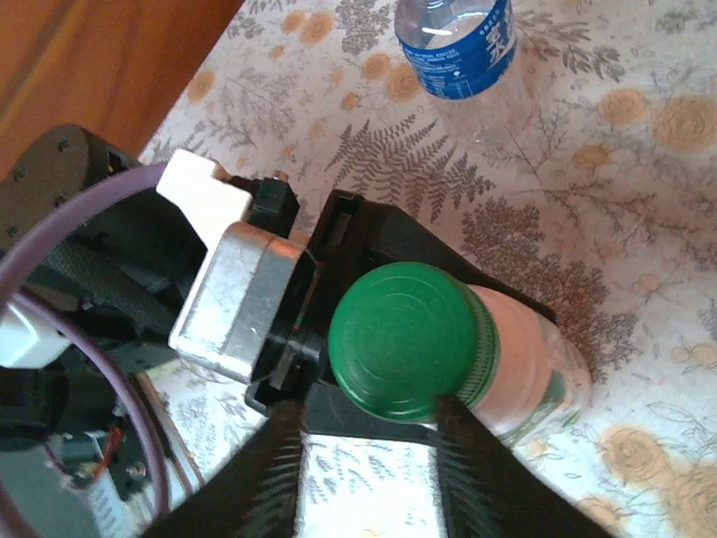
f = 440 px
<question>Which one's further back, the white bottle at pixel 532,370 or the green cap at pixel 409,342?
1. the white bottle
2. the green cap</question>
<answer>1. the white bottle</answer>
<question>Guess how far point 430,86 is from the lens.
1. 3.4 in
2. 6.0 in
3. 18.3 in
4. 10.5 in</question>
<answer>4. 10.5 in</answer>
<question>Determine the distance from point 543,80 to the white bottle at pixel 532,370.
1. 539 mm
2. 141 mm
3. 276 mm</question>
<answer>3. 276 mm</answer>
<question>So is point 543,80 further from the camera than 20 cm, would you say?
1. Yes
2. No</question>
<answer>1. Yes</answer>
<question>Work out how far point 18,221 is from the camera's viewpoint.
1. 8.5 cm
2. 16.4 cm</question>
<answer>2. 16.4 cm</answer>
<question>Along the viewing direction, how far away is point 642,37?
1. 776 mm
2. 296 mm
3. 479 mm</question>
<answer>2. 296 mm</answer>
